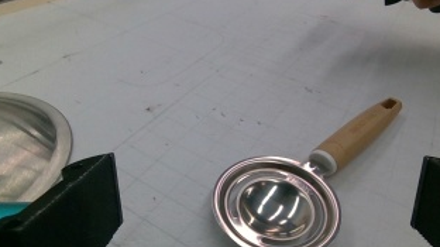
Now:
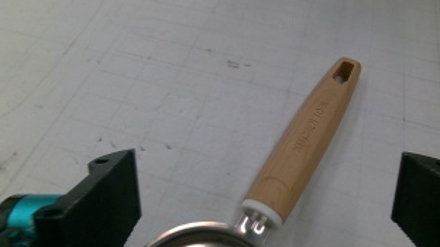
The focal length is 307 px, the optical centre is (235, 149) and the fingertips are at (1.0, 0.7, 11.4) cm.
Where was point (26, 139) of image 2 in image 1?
[167, 99]
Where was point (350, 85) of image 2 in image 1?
[393, 111]
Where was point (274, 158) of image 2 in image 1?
[335, 134]
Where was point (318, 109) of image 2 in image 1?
[368, 116]
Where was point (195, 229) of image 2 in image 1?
[276, 161]
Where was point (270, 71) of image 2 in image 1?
[334, 98]
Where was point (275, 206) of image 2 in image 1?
[334, 156]
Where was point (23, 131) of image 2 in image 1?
[165, 95]
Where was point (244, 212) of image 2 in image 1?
[310, 160]
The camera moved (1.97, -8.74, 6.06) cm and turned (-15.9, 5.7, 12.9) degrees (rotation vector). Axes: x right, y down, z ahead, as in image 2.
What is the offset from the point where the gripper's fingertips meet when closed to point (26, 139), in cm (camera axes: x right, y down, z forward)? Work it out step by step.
In image 1: (167, 99)
Lens distortion: small
Corrected for the turn = (167, 99) rotated by (15.9, -5.7, -12.9) degrees = (106, 25)
Parallax in y = 25 − 139 = -114 px
Pixels from centre = 25 − 149 = -124 px
Depth = (focal length × move down − pixels from centre × move ahead) / parallax = (307 × (-8.74) − (-124) × 6.06) / (-114) = (-2683.18 − (-751.44)) / (-114) = -1931.74 / (-114) = 16.9 cm
Right of the camera ≈ -11.7 cm
Down from the camera ≈ -0.6 cm
Offset = (right, down, depth) − fingertips = (-11.7, -0.6, 16.9) − (1.0, 0.7, 11.4) = (-12.7, -1.3, 5.5) cm
Is that point where the fingertips would close? no
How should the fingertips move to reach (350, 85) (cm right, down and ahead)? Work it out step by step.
In image 1: (393, 111)
Lens distortion: small
Corrected for the turn = (393, 111) rotated by (15.9, -5.7, -12.9) degrees = (346, -10)
Parallax in y = -10 − 85 = -95 px
Pixels from centre = -10 − 149 = -159 px
Depth = (focal length × move down − pixels from centre × move ahead) / parallax = (307 × (-8.74) − (-159) × 6.06) / (-95) = (-2683.18 − (-963.54)) / (-95) = -1719.64 / (-95) = 18.1 cm
Right of the camera = (x − centre x) × depth / focal length = (350 − 235) × 18.1 / 307 = 6.8 cm
Down from the camera = (y − centre y) × depth / focal length = (85 − 149) × 18.1 / 307 = -3.8 cm
Offset = (right, down, depth) − fingertips = (6.8, -3.8, 18.1) − (1.0, 0.7, 11.4) = (5.8, -4.5, 6.7) cm
Is that point where the fingertips would close? no
